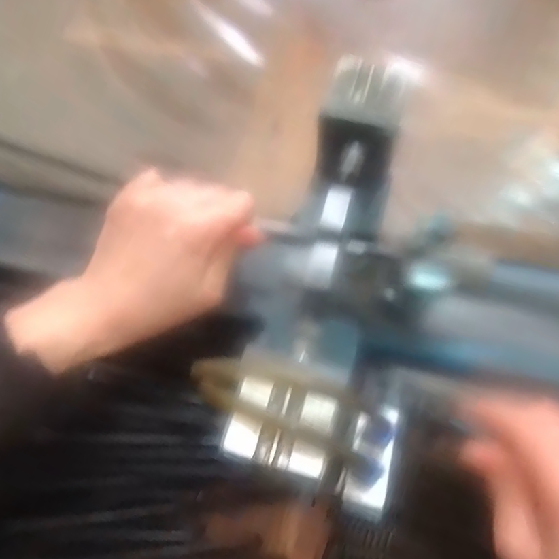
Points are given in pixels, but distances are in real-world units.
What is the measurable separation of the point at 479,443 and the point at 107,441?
0.25 m

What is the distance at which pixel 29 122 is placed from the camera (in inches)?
23.87

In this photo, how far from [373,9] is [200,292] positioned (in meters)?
0.46

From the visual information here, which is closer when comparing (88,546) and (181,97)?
(88,546)

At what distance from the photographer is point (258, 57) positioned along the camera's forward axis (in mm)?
539

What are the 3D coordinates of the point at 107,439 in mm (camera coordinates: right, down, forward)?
(-123, 114, 354)

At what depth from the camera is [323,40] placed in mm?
533

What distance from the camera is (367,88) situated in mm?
336

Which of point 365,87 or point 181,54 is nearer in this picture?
point 365,87

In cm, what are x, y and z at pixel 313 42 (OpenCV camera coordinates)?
(3.6, -25.3, 52.9)

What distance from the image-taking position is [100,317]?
0.897 ft

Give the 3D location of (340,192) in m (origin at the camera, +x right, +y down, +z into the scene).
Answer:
(0.038, -0.055, 0.313)

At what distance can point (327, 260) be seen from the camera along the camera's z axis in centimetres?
29.4

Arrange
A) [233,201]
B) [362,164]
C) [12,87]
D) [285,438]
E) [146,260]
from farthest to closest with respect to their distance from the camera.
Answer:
[12,87] > [362,164] > [233,201] > [146,260] > [285,438]

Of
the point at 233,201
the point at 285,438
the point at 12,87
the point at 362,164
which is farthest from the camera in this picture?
the point at 12,87

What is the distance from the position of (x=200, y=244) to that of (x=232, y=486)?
0.19 meters

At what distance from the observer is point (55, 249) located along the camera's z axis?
0.38m

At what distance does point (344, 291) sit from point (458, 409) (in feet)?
0.34

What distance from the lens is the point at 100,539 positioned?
0.35 meters

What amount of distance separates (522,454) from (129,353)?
0.25 m

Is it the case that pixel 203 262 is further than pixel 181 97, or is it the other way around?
pixel 181 97

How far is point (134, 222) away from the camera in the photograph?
290mm

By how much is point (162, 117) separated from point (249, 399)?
0.41m
